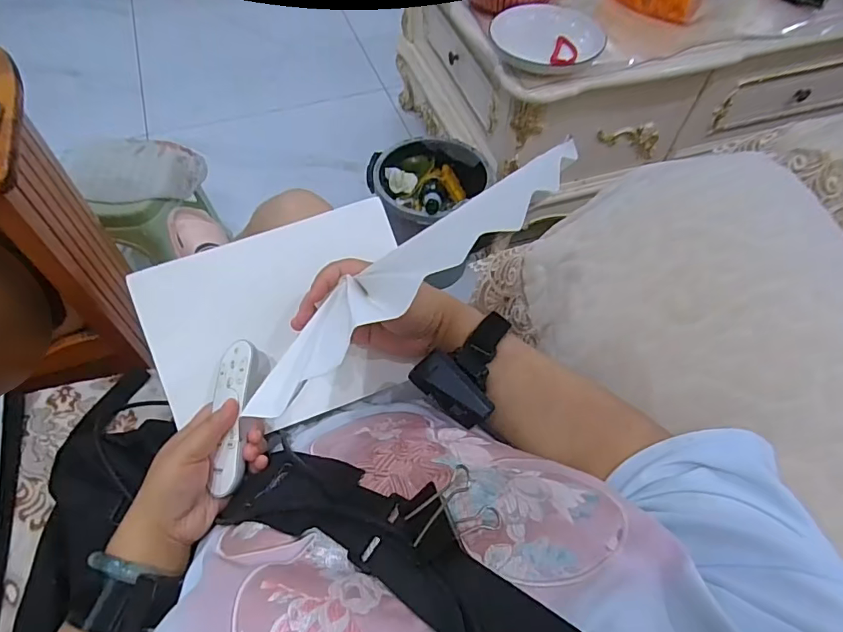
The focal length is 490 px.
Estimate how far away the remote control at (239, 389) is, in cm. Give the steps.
Edges: (247, 340), (215, 498)
Actual span across the view ≈ 14.2 cm
Span in the image = √((247 − 215)² + (498 − 340)²) = 161 px
Depth = focal length × actual span ÷ span in the image = 490 × 14.2 ÷ 161 = 43.2 cm
